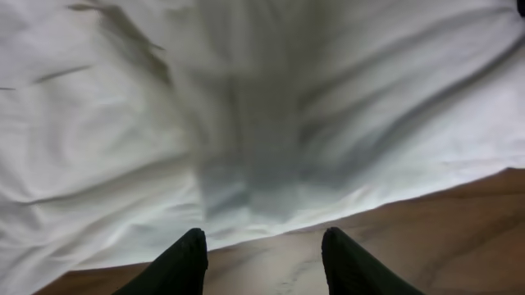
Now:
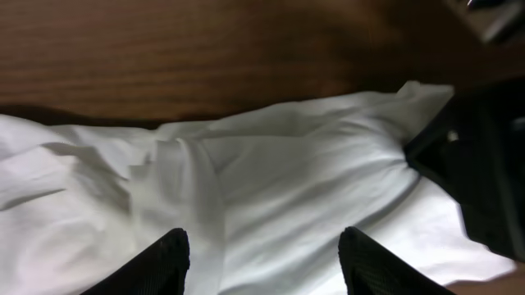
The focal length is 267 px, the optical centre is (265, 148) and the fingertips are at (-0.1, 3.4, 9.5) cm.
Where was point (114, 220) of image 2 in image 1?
[153, 92]
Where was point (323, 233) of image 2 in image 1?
[406, 98]
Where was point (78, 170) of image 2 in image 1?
[105, 25]
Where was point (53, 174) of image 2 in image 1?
[80, 46]
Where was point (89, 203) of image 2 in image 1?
[123, 77]
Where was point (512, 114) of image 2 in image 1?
out of view
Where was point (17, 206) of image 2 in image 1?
[47, 84]
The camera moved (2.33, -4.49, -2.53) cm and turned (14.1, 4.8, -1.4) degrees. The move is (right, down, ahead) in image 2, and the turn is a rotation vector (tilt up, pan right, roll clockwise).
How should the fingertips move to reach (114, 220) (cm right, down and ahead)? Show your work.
In image 1: (153, 92)
Lens distortion: small
Corrected for the turn = (153, 92) rotated by (-14.1, -4.8, 1.4) degrees = (129, 155)
Disparity in y = 155 − 220 = -65 px
Pixels from centre = 155 − 148 = 7 px
Depth = (focal length × move down − pixels from centre × move ahead) / disparity = (267 × (-4.49) − 7 × (-2.53)) / (-65) = (-1198.83 − (-17.71)) / (-65) = -1181.12 / (-65) = 18.2 cm
Right of the camera = (x − centre x) × depth / focal length = (114 − 265) × 18.2 / 267 = -10.3 cm
Down from the camera = (y − centre y) × depth / focal length = (220 − 148) × 18.2 / 267 = 4.9 cm
From the fingertips = (right, down, depth) − fingertips = (-10.3, 4.9, 18.2) − (-0.1, 3.4, 9.5) = (-10.2, 1.5, 8.7) cm
If I closed now, would that point be between the fingertips? no
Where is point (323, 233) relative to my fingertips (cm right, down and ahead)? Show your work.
In image 1: (406, 98)
Lens distortion: small
Corrected for the turn = (406, 98) rotated by (-14.1, -4.8, 1.4) degrees = (377, 168)
Disparity in y = 168 − 233 = -65 px
Pixels from centre = 168 − 148 = 20 px
Depth = (focal length × move down − pixels from centre × move ahead) / disparity = (267 × (-4.49) − 20 × (-2.53)) / (-65) = (-1198.83 − (-50.6)) / (-65) = -1148.23 / (-65) = 17.7 cm
Right of the camera = (x − centre x) × depth / focal length = (323 − 265) × 17.7 / 267 = 3.8 cm
Down from the camera = (y − centre y) × depth / focal length = (233 − 148) × 17.7 / 267 = 5.6 cm
From the fingertips = (right, down, depth) − fingertips = (3.8, 5.6, 17.7) − (-0.1, 3.4, 9.5) = (3.9, 2.2, 8.2) cm
If I closed now, would that point be between the fingertips? no
